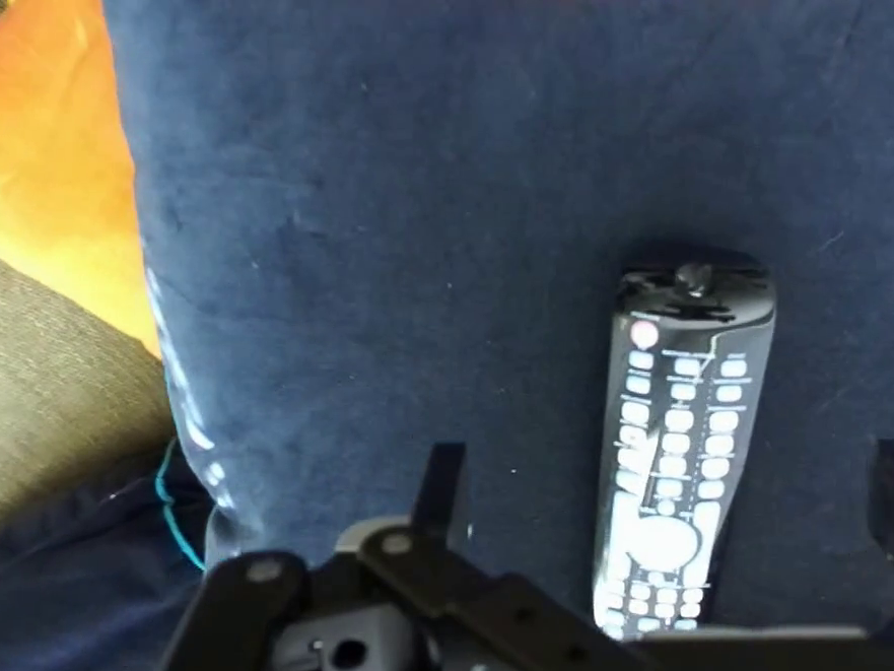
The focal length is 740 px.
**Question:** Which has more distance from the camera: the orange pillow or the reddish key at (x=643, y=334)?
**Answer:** orange pillow

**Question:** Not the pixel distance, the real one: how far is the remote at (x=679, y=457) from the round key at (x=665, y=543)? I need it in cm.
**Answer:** 4.0

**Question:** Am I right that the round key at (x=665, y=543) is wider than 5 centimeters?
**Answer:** No.

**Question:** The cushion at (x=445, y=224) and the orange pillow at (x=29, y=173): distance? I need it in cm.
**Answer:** 23.3

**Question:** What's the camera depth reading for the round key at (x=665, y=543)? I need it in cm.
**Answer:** 27.0

